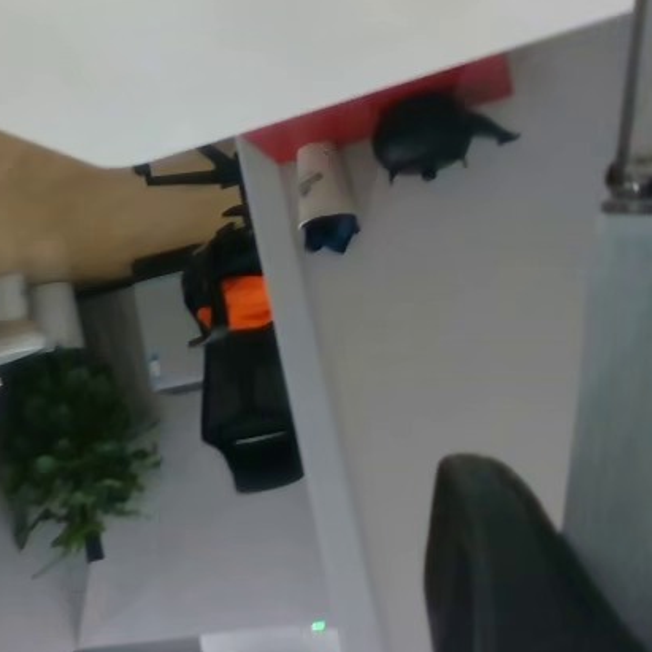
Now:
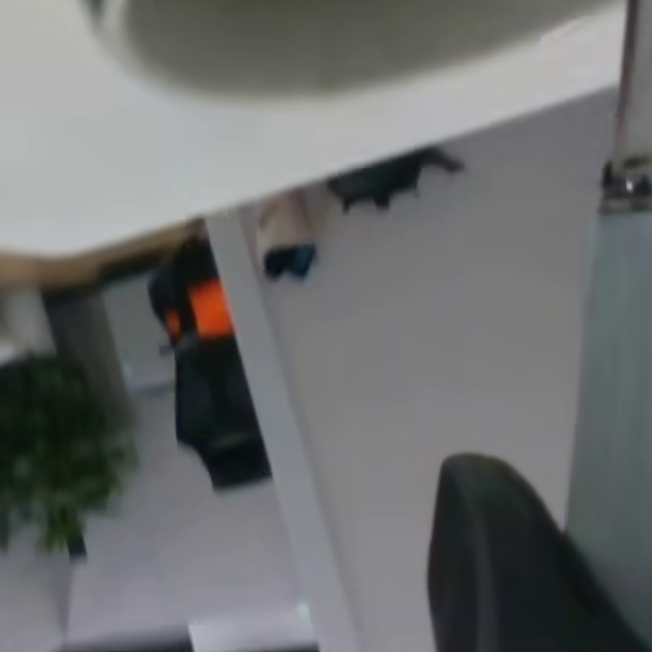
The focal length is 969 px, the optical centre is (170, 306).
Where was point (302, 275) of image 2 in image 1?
[342, 248]
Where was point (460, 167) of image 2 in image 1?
[510, 138]
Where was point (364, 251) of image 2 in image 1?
[407, 225]
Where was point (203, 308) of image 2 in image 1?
[236, 302]
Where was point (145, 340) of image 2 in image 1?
[173, 339]
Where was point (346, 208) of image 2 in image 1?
[392, 178]
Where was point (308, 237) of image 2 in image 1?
[351, 208]
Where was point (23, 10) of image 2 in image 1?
out of view
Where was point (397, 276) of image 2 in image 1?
[440, 252]
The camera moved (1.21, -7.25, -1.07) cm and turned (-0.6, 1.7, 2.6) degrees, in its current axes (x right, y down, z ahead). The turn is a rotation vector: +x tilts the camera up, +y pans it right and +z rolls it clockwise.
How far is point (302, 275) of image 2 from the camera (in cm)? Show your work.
Match in image 1: (342, 248)
Lens distortion: small
Without the rotation = (342, 248) rotated by (0.6, -1.7, -2.6) degrees = (310, 231)
Shift in y = 231 - 275 = -44 px
Pixels from centre = 231 - 306 = -75 px
Depth = (focal length * move down - pixels from centre * move ahead) / shift = (969 * (-7.25) - (-75) * (-1.07)) / (-44) = (-7025.25 - 80.25) / (-44) = -7105.5 / (-44) = 161.5 cm
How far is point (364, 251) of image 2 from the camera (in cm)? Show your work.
Match in image 1: (407, 225)
Lens distortion: small
Without the rotation = (407, 225) rotated by (0.6, -1.7, -2.6) degrees = (373, 205)
Shift in y = 205 - 251 = -46 px
Pixels from centre = 205 - 306 = -101 px
Depth = (focal length * move down - pixels from centre * move ahead) / shift = (969 * (-7.25) - (-101) * (-1.07)) / (-46) = (-7025.25 - 108.07) / (-46) = -7133.32 / (-46) = 155.1 cm
